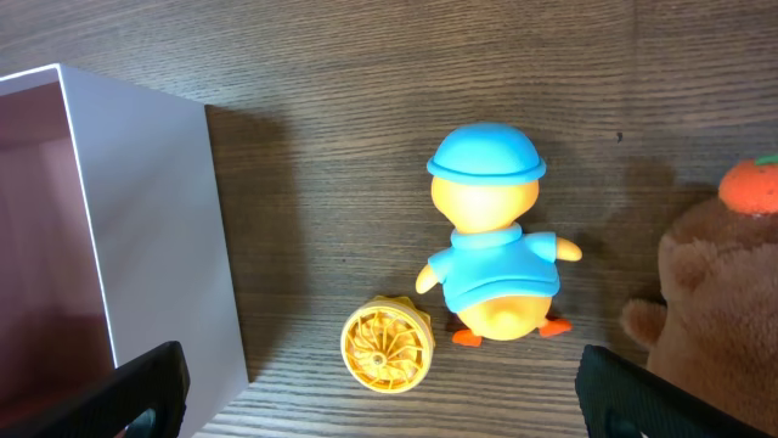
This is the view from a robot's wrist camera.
Taking x as the pixel column, increasing rightward, which object would argmin over x return: the brown plush bear near (x=709, y=335) or the yellow wheel near (x=387, y=342)?
a: the brown plush bear b: the yellow wheel
=> b
Pushing the brown plush bear near (x=709, y=335) from its left side in the image, would it travel toward the middle or the edge of the photo?
a: the middle b: the edge
=> b
When a scanner sweeps this picture from top to bottom, does it reach the blue cap near (x=488, y=156) earlier than the brown plush bear near (x=709, y=335)?
a: no b: yes
=> b
Suppose the picture is drawn on a screen starting at its top row. Which shows up first, the yellow wheel near (x=387, y=342) or the blue cap near (x=488, y=156)?
a: the yellow wheel b: the blue cap
=> b
